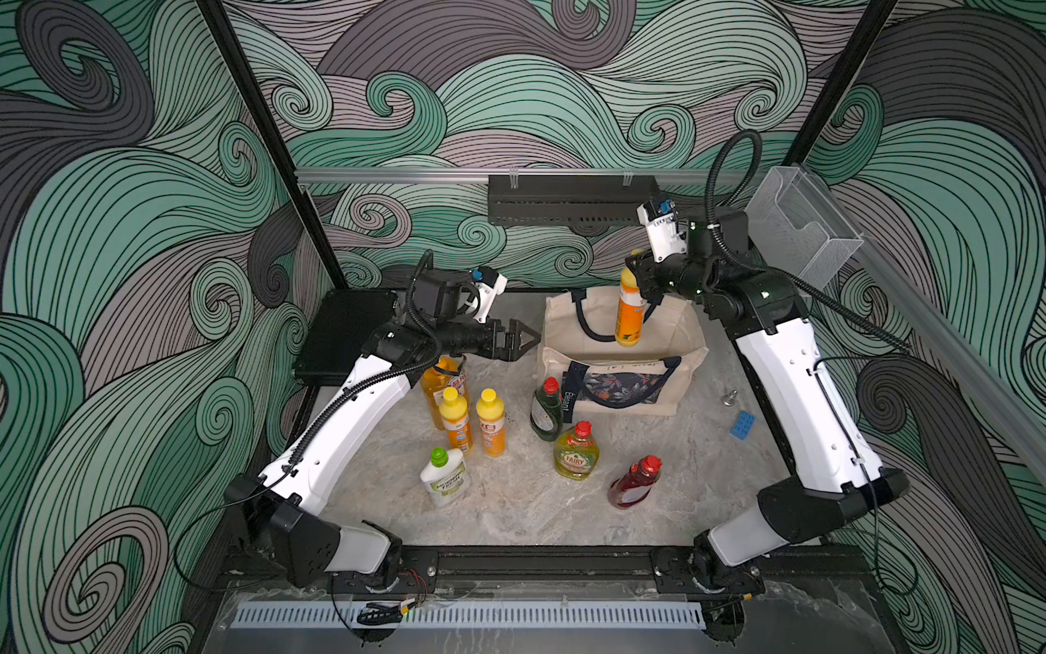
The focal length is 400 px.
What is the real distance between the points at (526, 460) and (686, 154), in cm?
81.3
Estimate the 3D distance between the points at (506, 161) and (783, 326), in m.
0.74
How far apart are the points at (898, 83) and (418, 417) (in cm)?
115.7
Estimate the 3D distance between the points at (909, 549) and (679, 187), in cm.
85.0
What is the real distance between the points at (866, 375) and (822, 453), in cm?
51.1
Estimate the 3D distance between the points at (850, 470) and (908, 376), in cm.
44.7
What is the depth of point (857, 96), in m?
0.79
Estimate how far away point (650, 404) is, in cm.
95.3
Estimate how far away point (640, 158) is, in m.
0.95
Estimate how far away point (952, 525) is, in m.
0.62
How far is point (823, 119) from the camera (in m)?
0.85
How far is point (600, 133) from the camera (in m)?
0.91
